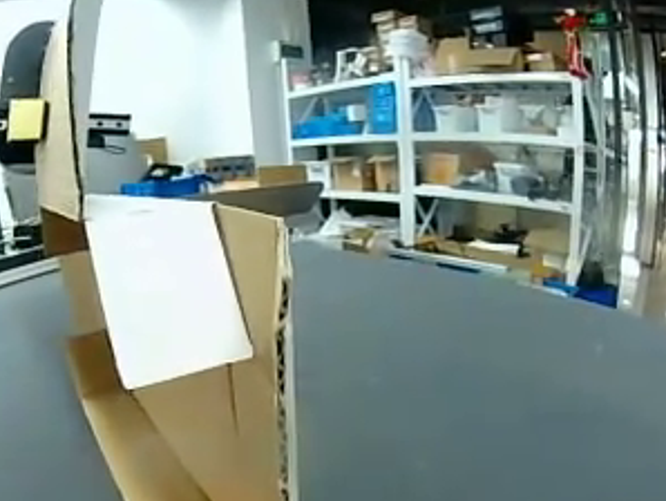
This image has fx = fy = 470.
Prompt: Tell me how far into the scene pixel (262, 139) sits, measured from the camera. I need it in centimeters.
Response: roughly 379.2 centimeters

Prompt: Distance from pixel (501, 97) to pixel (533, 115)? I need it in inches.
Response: roughly 8.2 inches

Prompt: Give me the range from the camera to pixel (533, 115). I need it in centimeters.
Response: roughly 256.1 centimeters

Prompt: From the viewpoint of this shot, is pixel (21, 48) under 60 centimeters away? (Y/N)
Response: Y

